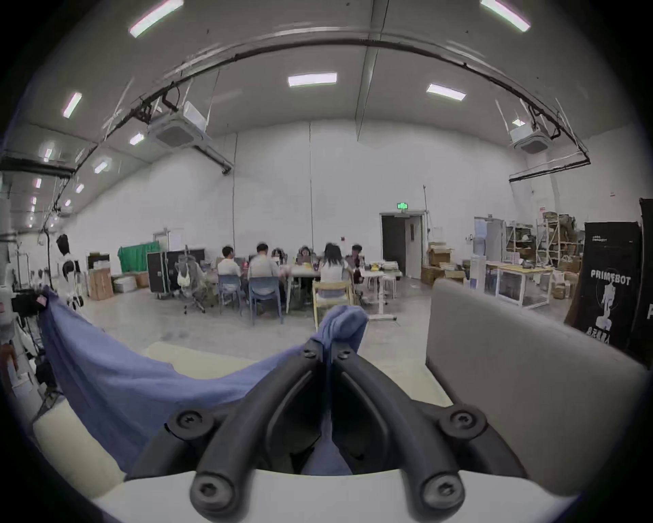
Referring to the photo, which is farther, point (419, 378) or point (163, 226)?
point (163, 226)

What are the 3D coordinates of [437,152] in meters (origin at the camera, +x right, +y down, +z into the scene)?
(4.011, -3.944, 5.509)

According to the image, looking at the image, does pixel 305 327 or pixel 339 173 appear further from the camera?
pixel 339 173

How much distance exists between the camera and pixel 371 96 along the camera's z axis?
416.8 centimetres

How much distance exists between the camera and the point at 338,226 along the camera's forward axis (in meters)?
5.797

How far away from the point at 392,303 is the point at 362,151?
4.783 metres

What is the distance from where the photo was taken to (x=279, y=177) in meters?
5.683

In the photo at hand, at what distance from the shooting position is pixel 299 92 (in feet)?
13.196

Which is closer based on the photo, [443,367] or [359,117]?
[443,367]

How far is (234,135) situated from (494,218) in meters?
10.560

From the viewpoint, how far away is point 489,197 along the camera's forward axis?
564.8 centimetres

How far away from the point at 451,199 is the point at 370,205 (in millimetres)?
3037

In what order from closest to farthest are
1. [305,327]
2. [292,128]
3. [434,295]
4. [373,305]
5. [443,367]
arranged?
[443,367]
[434,295]
[305,327]
[373,305]
[292,128]

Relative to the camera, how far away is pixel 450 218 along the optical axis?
5.740 metres

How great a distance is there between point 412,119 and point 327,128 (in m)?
3.029

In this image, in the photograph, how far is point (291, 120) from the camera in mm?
5371

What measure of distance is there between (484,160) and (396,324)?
7934 millimetres

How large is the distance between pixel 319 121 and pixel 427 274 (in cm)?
612.1

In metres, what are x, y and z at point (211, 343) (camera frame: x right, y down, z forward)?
(-1.518, 1.079, 2.137)

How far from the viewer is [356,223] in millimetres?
5787

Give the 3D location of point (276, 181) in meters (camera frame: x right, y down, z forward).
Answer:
(-1.587, -2.550, 5.694)

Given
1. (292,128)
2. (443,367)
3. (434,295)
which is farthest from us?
(292,128)

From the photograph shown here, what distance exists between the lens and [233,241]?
5.883m
